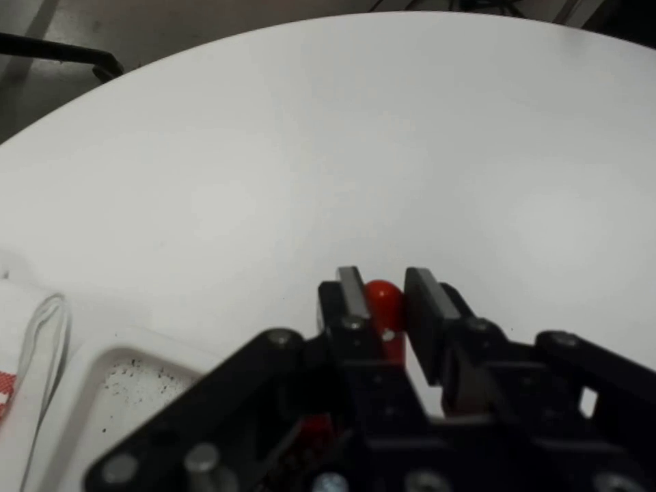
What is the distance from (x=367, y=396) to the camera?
0.096 metres

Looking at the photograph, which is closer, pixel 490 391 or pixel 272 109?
pixel 490 391

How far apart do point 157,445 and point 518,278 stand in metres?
0.291

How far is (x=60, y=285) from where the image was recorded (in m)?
0.312

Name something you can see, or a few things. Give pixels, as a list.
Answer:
- spoon [384,305]

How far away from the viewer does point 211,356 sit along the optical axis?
0.278m

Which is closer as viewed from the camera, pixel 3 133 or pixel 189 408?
pixel 189 408

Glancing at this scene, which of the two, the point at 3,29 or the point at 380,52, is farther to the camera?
the point at 3,29

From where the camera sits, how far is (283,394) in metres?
0.115

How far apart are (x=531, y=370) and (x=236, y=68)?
321 millimetres

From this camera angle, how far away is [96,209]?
0.328 meters

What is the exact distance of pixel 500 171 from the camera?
1.162 feet

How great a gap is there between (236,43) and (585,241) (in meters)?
0.282

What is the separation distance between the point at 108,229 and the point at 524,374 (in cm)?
28.9

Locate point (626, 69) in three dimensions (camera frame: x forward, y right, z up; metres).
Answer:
(0.384, 0.216, 0.129)

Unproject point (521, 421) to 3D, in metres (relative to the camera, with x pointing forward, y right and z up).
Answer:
(0.092, 0.034, -0.031)

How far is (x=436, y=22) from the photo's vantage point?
387mm

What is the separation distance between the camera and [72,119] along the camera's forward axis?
0.345 meters
